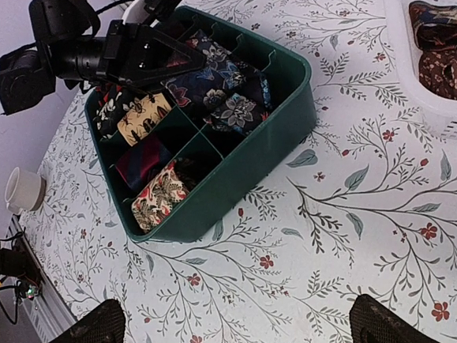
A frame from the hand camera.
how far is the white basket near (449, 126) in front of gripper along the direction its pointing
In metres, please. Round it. That'd be 0.11 metres.
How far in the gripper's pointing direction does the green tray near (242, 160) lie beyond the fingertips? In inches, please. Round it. 6 inches.
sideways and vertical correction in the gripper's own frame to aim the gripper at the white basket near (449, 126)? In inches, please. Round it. The gripper should go 7 inches to the right and 2 inches up.
